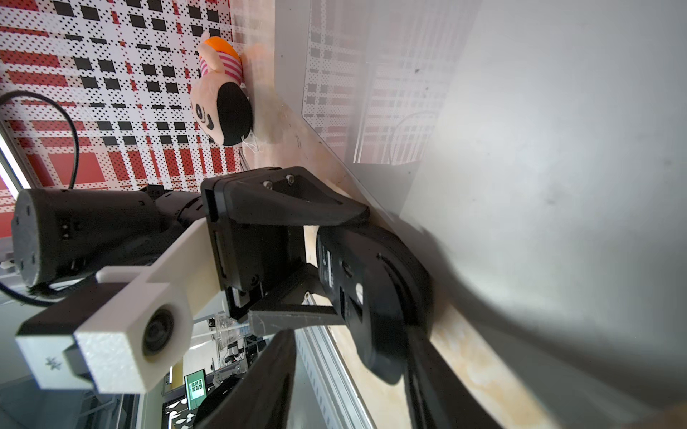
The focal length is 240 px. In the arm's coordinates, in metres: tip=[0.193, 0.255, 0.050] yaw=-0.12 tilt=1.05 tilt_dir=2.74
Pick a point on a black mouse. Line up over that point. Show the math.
Black mouse: pixel (371, 289)
Spot straight below the gripper: (376, 334)
Error right in the picture ~ -0.007 m
Error up in the picture ~ 0.016 m
Picture right, in the arm's axes = (cos(yaw), sin(yaw)) = (cos(-0.12), sin(-0.12)) = (0.993, -0.120)
Picture up, in the arm's axes = (-sin(yaw), cos(yaw)) = (0.120, 0.993)
Move = error right * picture right + error up * picture up = -0.007 * (0.993, -0.120) + 0.016 * (0.120, 0.993) = (-0.005, 0.017) m
New position = tip + move = (0.193, 0.255) + (-0.005, 0.017) = (0.188, 0.272) m
Length of the move = sqrt((-0.005)**2 + 0.017**2) = 0.018 m
Lined up before moving (within 0.02 m)? 0.018 < 0.02, so yes
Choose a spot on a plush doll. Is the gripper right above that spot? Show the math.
Plush doll: pixel (223, 108)
Spot straight below the gripper: (376, 334)
Error right in the picture ~ -0.400 m
Error up in the picture ~ 0.136 m
Picture right, in the arm's axes = (cos(yaw), sin(yaw)) = (cos(-0.12), sin(-0.12)) = (0.993, -0.120)
Picture up, in the arm's axes = (-sin(yaw), cos(yaw)) = (0.120, 0.993)
Move = error right * picture right + error up * picture up = -0.400 * (0.993, -0.120) + 0.136 * (0.120, 0.993) = (-0.381, 0.183) m
New position = tip + move = (0.193, 0.255) + (-0.381, 0.183) = (-0.188, 0.438) m
Length of the move = sqrt((-0.381)**2 + 0.183**2) = 0.423 m
Lined up (within 0.02 m)? 0.423 >= 0.02, so no
